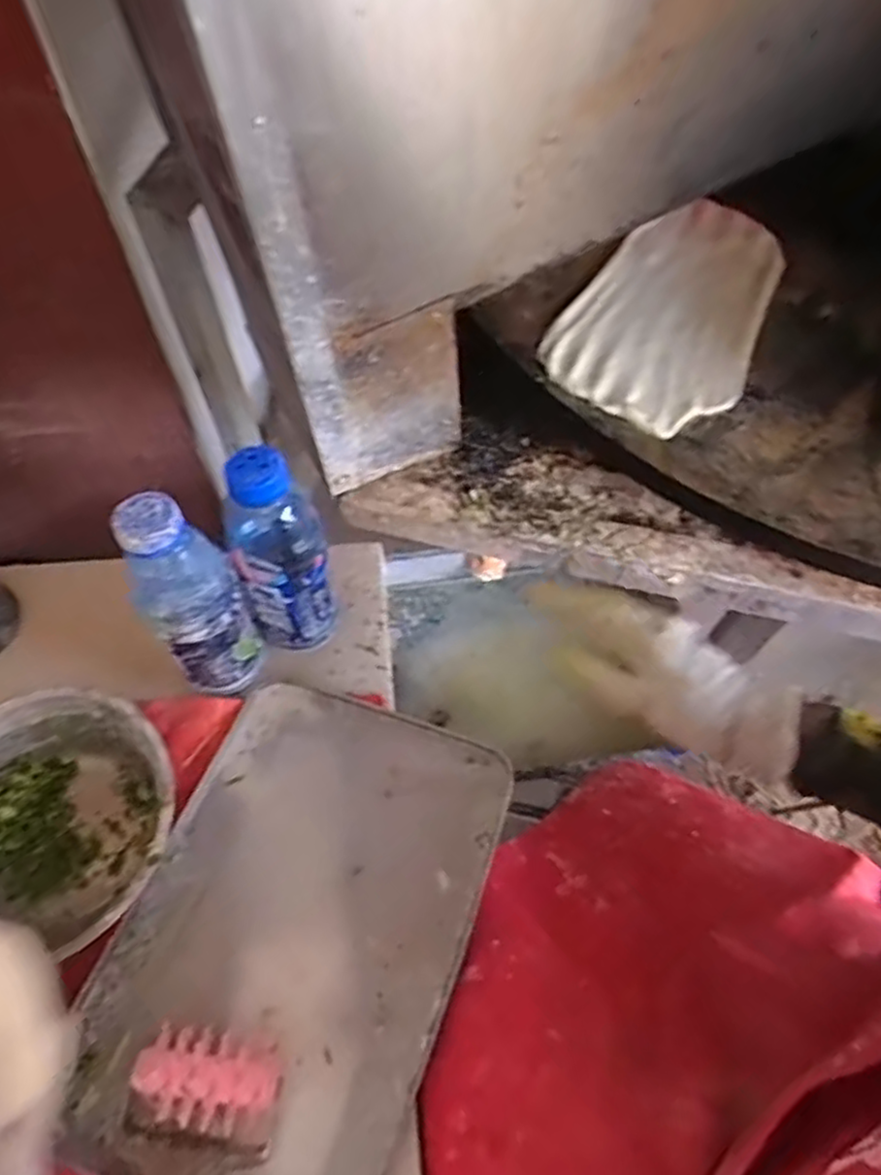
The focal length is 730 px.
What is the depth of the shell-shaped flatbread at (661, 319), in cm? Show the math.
Edges: (727, 207), (615, 417)
Physical size ≈ 19.9 cm
Size in pixels = √((727 - 615)² + (417 - 207)²) = 238 px
Depth = focal length × physical size / size in pixels = 730 × 19.9 / 238 = 61.0 cm
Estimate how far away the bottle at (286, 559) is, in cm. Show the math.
Edges: (247, 446), (307, 650)
Physical size ≈ 16.9 cm
Size in pixels = √((307 - 247)² + (650 - 446)²) = 213 px
Depth = focal length × physical size / size in pixels = 730 × 16.9 / 213 = 57.9 cm
